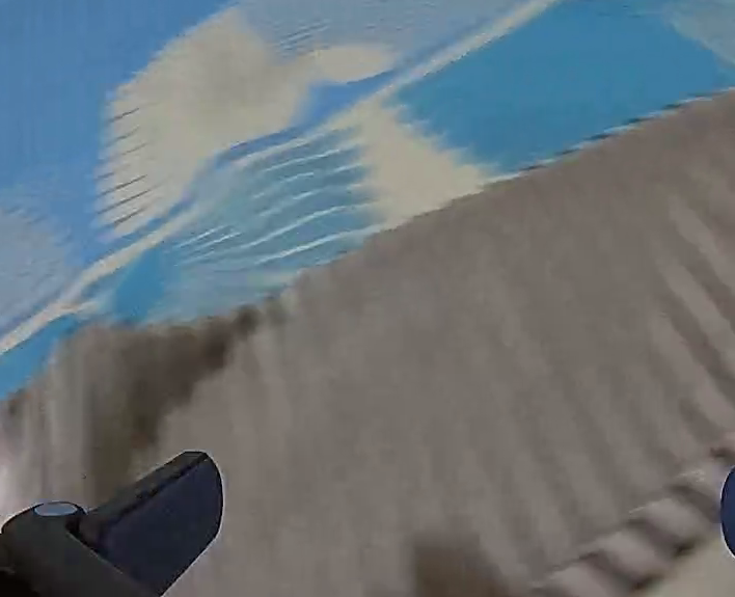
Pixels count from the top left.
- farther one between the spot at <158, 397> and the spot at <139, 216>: The spot at <139, 216>.
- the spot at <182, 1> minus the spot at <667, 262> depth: 23.6 centimeters.
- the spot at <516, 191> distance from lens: 28.6 centimeters.
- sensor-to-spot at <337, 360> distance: 26.7 centimeters.
